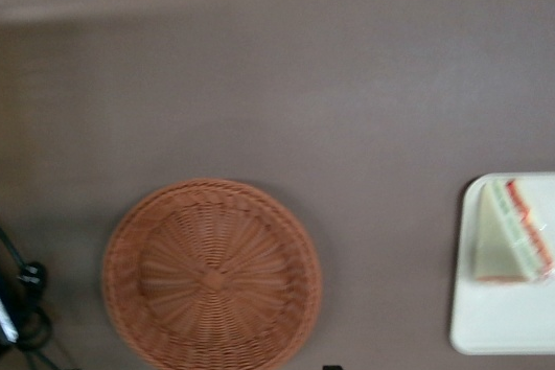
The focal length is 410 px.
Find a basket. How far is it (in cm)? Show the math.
Location: (213, 277)
Endpoints: (103, 281), (320, 281)
Apparent size = 320 − 103 = 217 px
Actual size ≈ 29.0 cm
Distance = focal length × actual size / apparent size = 410 × 29.0 / 217 = 54.8 cm
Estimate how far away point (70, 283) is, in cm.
60.9
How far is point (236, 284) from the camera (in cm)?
58.7
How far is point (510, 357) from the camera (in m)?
0.61
